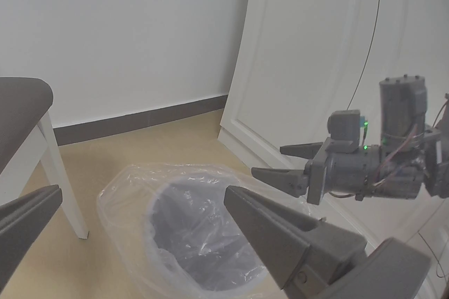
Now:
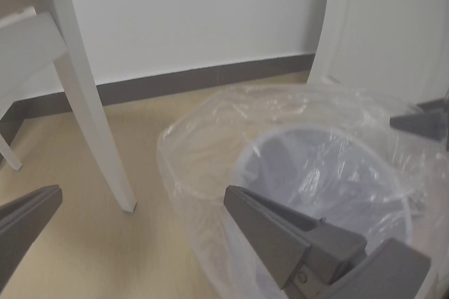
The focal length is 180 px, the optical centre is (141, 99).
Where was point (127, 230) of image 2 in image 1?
[84, 252]
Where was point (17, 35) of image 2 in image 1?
[27, 151]
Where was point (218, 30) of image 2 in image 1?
[148, 83]
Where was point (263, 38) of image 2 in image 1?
[186, 87]
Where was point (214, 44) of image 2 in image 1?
[145, 94]
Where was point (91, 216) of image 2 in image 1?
[54, 245]
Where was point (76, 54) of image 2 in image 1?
[51, 145]
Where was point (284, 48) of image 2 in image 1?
[205, 93]
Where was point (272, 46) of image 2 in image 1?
[194, 92]
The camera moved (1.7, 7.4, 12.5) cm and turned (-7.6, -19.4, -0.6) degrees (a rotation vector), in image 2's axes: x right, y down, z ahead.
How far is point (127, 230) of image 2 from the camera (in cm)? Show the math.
Same point in image 1: (84, 252)
Lens distortion: too large to triangulate
Estimated depth ≈ 31.3 cm
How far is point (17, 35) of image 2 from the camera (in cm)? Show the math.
Same point in image 1: (27, 151)
Lens distortion: too large to triangulate
Estimated depth ≈ 9.9 cm
